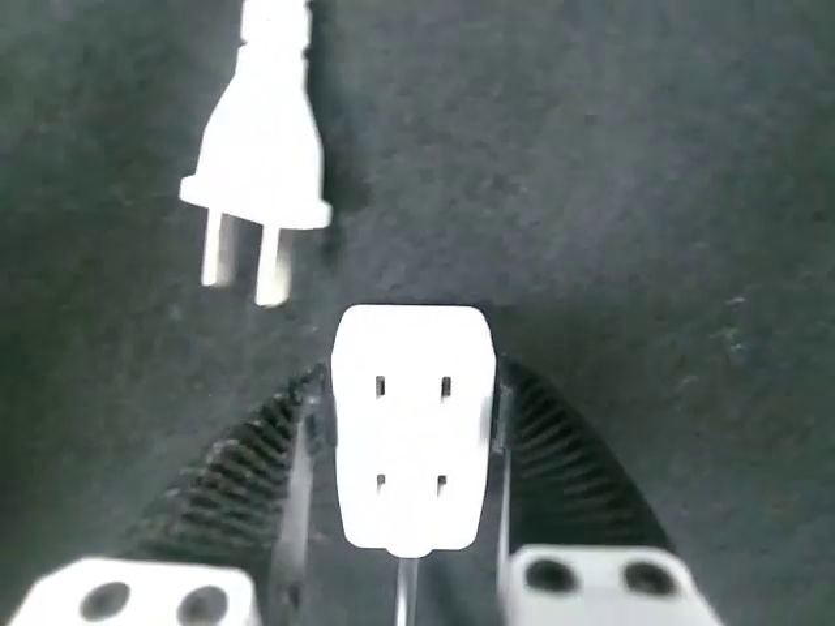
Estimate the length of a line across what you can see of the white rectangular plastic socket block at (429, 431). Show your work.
True size ~ 3.1 cm
Edge pixels: (337, 431), (489, 431)
Size in pixels = 489 - 337 = 152 px
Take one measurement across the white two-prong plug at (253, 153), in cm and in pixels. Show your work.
True size ~ 2.0 cm
Edge pixels: (199, 159), (319, 146)
Size in pixels = sqrt((319 - 199)**2 + (159 - 146)**2) = 121 px
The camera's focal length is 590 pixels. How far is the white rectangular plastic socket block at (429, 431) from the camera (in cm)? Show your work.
Depth = focal length * true size / size in pixels = 590 * 3.1 / 152 = 12.0 cm
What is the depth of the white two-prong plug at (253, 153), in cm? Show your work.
Depth = focal length * true size / size in pixels = 590 * 2.0 / 121 = 9.8 cm
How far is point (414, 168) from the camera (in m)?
0.108
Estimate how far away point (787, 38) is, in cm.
9.7
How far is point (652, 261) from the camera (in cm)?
11.3
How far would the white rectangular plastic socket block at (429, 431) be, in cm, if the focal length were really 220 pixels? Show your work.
Depth = focal length * true size / size in pixels = 220 * 3.1 / 152 = 4.5 cm
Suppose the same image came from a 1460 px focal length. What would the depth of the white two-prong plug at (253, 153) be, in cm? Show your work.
Depth = focal length * true size / size in pixels = 1460 * 2.0 / 121 = 24.1 cm
